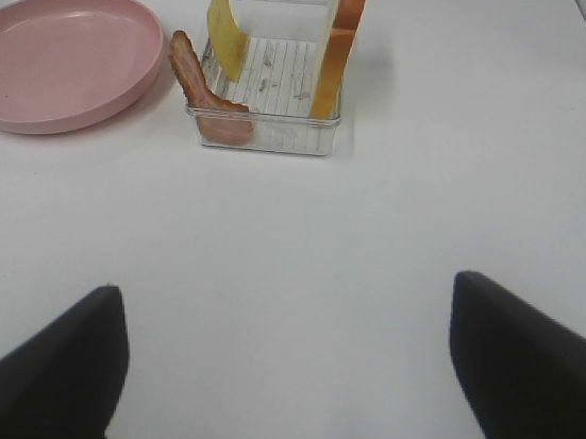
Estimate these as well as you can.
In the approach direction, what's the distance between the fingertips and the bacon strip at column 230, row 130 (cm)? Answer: 34.4 cm
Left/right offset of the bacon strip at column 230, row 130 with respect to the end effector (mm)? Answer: 37 mm to the left
